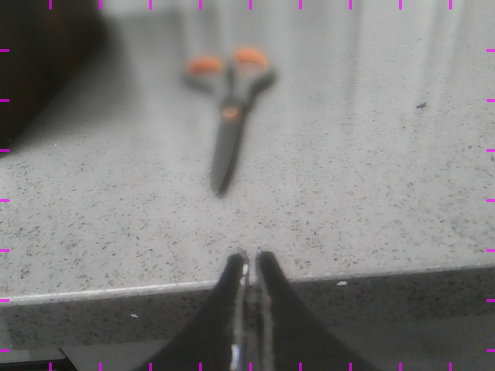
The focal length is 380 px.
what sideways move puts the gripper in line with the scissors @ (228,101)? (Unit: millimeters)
Left: 14 millimeters.
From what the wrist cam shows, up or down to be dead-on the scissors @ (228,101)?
Up.
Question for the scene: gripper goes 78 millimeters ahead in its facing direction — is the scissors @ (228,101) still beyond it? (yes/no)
Yes.
